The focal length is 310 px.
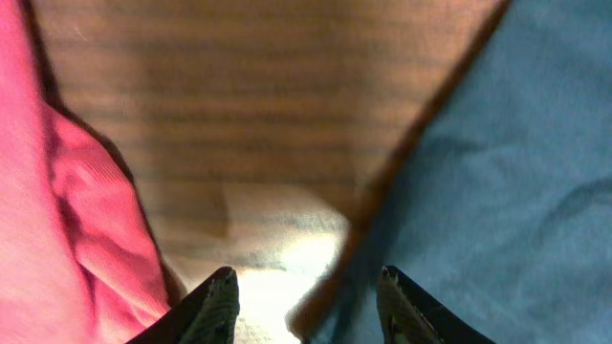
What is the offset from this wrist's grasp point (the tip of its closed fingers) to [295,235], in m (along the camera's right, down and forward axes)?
(-0.004, -0.010, 0.020)

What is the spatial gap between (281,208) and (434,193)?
0.189 feet

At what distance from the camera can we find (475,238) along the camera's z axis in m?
0.123

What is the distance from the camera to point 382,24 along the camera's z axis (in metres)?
0.104

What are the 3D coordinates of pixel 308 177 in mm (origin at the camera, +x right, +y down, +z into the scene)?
(0, 2, 111)

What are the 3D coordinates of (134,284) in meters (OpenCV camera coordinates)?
(-0.057, 0.036, 0.100)

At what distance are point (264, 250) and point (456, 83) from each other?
0.303 feet

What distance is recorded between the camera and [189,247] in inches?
4.37

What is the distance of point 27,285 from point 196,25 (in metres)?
0.093

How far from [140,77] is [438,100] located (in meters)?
0.101

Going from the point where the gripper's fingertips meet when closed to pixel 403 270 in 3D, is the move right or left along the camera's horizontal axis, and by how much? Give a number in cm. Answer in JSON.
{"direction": "right", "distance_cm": 3.7}

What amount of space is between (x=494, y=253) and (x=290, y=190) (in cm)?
8.8

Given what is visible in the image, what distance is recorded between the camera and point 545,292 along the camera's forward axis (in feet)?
0.434

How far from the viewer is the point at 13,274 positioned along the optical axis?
0.089 meters

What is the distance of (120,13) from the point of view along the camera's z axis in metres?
0.094

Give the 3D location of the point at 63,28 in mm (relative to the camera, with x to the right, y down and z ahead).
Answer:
(-74, -44, 93)

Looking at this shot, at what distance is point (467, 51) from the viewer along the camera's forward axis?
10.9 cm

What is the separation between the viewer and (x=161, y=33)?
0.316 ft

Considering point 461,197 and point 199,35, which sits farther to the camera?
point 461,197

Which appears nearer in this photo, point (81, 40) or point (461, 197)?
point (81, 40)

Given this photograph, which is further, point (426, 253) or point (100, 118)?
point (426, 253)

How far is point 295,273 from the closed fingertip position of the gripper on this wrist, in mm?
24

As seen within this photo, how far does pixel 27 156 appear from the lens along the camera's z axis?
0.275 feet

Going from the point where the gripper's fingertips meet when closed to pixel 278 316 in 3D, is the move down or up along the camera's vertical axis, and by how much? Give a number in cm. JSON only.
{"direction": "down", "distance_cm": 2.3}

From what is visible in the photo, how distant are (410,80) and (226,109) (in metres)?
0.064
